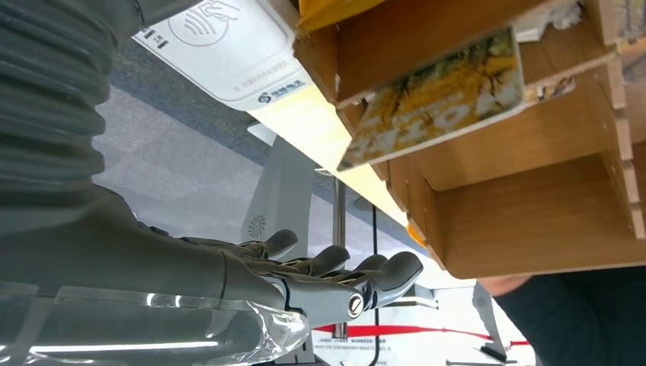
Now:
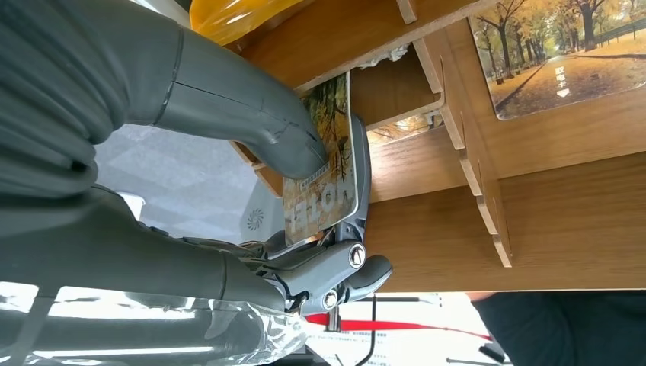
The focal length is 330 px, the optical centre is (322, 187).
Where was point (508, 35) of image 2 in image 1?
out of view
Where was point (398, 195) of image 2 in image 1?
[482, 177]
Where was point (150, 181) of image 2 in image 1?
[141, 193]
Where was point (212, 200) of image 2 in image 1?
[205, 210]
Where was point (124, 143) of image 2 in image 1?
[115, 155]
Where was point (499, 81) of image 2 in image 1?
[632, 43]
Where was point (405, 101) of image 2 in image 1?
[564, 58]
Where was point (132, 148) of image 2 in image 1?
[123, 159]
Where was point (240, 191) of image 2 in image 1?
[234, 200]
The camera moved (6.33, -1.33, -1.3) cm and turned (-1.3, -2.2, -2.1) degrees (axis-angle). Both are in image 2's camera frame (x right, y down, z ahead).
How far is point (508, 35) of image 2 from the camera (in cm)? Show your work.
Match in image 1: out of view, so can't triangulate
Depth by eye ≈ 13.6 cm
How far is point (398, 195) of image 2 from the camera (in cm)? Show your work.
Match in image 1: (482, 177)
Lens distortion: small
With the camera's turn undone = (482, 177) rotated by (1.3, 2.2, 2.1) degrees = (498, 175)
Shift in x = 498 − 398 = 100 px
Pixels from centre = 498 − 322 = 176 px
Depth = (focal length × move right − pixels from centre × move ahead) ÷ shift = (330 × 6.33 − 176 × (-1.3)) ÷ 100 = (2088.9 − (-228.8)) ÷ 100 = 2317.7 ÷ 100 = 23.2 cm
